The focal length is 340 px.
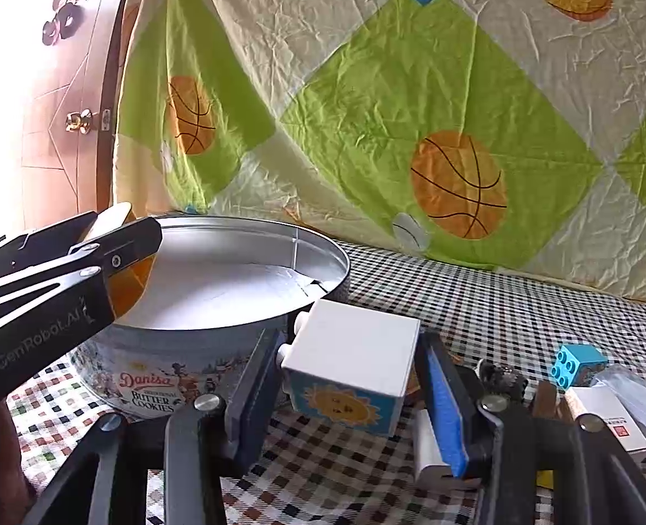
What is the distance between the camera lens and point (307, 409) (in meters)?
0.11

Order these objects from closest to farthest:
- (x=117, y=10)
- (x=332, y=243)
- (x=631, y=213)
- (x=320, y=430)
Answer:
(x=320, y=430), (x=332, y=243), (x=631, y=213), (x=117, y=10)

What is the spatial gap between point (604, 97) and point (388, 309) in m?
0.46

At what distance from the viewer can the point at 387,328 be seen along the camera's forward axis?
10.8 cm

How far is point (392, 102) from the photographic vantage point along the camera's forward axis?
0.46 m

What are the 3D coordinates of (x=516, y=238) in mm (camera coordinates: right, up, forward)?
(294, 35, 460)

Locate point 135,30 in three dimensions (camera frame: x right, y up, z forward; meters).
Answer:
(-0.444, 0.518, 0.560)

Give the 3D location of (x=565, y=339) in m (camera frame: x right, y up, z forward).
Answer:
(0.263, -0.088, 0.298)

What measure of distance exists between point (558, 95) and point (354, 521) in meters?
0.55

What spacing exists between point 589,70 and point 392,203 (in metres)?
0.40

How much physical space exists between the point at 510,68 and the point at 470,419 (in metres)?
0.51

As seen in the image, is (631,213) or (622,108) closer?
(622,108)

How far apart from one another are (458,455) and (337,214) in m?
0.53

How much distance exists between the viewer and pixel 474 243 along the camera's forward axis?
1.612ft

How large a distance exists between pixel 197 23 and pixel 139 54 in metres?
0.16

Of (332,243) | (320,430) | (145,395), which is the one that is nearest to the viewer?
(145,395)

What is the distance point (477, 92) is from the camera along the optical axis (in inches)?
16.33

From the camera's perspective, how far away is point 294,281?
14.78 inches

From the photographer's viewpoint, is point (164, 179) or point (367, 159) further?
point (164, 179)

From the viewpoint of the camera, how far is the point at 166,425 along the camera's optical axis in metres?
0.07

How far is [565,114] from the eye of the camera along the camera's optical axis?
37.3 cm

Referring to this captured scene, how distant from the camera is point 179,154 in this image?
621 mm

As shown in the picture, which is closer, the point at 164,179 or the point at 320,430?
the point at 320,430
